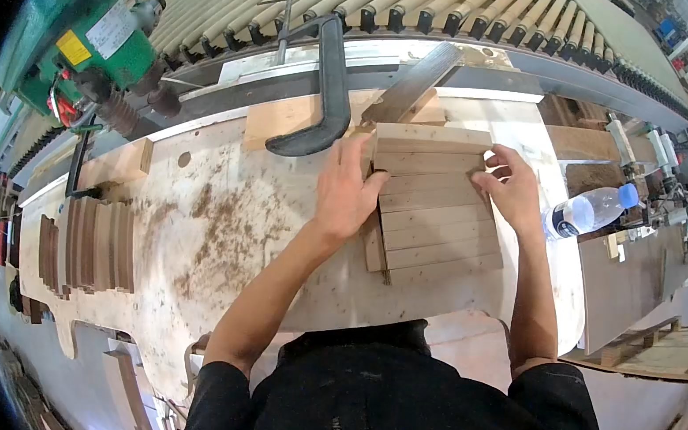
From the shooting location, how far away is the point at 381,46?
0.567 meters

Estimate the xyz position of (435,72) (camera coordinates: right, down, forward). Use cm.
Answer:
(17.6, -28.9, 47.0)

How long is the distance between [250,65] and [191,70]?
1.877ft

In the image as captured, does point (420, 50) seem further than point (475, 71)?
Yes

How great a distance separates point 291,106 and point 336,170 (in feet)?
0.709

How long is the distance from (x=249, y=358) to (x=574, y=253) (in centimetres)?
61.4

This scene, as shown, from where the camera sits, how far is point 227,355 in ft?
0.967

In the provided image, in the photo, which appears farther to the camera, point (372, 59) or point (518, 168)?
point (372, 59)

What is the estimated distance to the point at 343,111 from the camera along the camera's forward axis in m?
0.414

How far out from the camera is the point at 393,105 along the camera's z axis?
17.16 inches

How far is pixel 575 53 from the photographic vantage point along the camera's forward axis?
0.788m

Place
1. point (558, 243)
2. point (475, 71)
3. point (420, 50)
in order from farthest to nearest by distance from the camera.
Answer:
point (420, 50)
point (475, 71)
point (558, 243)

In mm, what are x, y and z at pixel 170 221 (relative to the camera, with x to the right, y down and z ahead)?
(-348, 12, 463)

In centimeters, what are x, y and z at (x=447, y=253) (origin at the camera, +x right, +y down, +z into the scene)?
(14.5, 5.4, 35.9)

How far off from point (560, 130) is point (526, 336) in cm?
83.9

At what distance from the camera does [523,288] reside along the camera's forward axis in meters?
0.319

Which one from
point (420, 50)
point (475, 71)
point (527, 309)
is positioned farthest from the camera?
point (420, 50)

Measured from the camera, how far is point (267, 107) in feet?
1.526

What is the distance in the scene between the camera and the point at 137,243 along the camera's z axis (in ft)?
1.480

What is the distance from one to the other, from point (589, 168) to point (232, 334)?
1.518 metres

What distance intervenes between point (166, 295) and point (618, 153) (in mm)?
1609

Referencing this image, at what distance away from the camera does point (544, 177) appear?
1.447 ft

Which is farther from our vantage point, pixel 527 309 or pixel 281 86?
pixel 281 86
